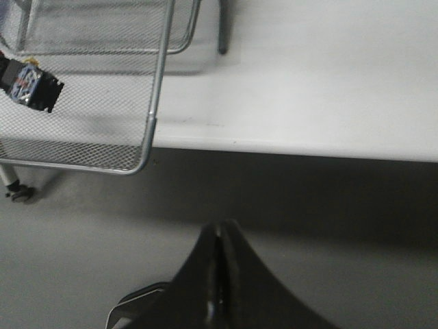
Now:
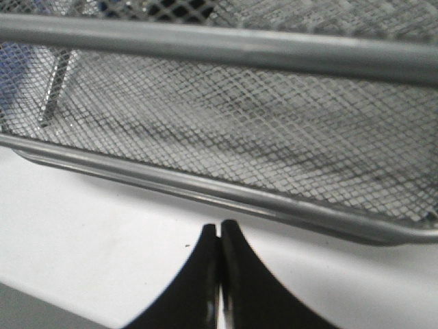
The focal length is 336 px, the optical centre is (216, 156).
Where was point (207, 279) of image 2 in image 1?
on the gripper
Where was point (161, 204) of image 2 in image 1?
[93, 75]
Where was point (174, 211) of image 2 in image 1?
[100, 77]
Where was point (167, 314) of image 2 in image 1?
on the gripper
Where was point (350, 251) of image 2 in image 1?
[183, 75]
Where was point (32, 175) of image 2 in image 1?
hidden
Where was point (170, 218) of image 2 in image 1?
[98, 81]
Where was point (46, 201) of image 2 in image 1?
hidden
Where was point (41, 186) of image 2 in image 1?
hidden
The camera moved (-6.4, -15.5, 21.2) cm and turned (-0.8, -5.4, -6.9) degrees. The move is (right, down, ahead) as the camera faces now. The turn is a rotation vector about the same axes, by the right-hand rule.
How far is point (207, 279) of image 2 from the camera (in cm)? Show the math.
In image 1: it moves with the camera, so can't triangulate
Depth ≈ 7.8 cm
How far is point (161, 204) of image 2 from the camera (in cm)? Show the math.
In image 1: (93, 75)
Lens distortion: small
Without the rotation = (93, 75) rotated by (0.8, 5.4, 6.9) degrees = (138, 60)
Disparity in y = 60 − 204 = -144 px
Pixels from centre = 60 − 156 = -96 px
Depth = (focal length × move down − pixels from centre × move ahead) ÷ disparity = (336 × (-15.5) − (-96) × 21.2) ÷ (-144) = (-5208 − (-2035.2)) ÷ (-144) = -3172.8 ÷ (-144) = 22.0 cm
